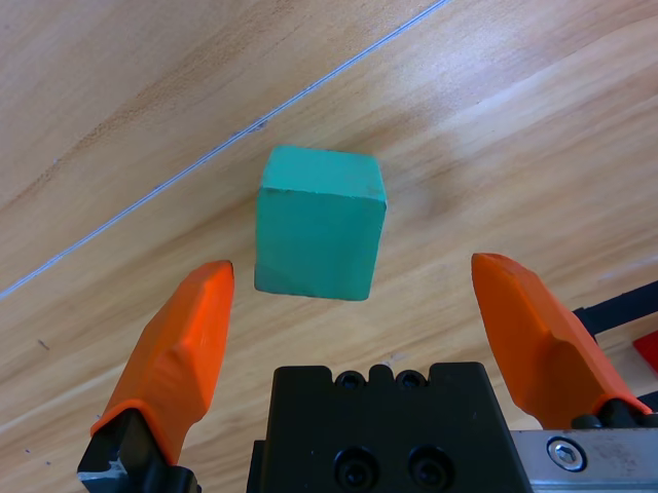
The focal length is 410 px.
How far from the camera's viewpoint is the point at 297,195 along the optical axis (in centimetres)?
12.3

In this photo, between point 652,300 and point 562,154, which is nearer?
point 562,154

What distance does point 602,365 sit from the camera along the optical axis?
0.084 m

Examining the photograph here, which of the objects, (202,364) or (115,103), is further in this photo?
(115,103)

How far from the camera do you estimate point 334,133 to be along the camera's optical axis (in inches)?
6.00

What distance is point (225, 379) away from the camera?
0.227m

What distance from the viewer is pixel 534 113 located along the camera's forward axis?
147 millimetres

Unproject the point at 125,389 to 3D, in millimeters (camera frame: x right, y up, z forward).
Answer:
(-43, -30, 85)

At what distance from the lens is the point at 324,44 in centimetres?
13.6

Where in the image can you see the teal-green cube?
(321, 222)

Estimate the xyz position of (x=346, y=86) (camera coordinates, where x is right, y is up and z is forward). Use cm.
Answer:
(0.7, 5.8, 14.3)

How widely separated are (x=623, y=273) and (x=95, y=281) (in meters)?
0.247

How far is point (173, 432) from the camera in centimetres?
9.1

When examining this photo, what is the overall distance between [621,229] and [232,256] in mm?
169

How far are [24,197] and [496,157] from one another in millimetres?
194

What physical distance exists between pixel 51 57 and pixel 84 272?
0.095 meters

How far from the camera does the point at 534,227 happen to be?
0.172 m

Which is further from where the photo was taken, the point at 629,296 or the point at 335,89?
the point at 629,296
